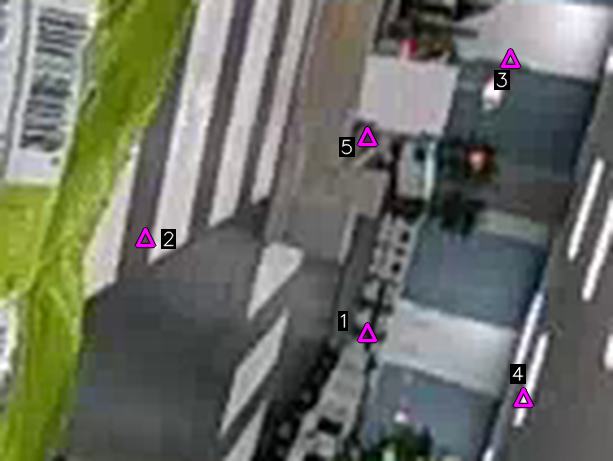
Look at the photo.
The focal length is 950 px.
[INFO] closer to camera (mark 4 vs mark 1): Mark 4
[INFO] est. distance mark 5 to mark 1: 6.07 m
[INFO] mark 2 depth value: 4.04 m
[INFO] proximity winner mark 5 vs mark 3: Mark 5
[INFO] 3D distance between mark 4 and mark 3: 4.83 m
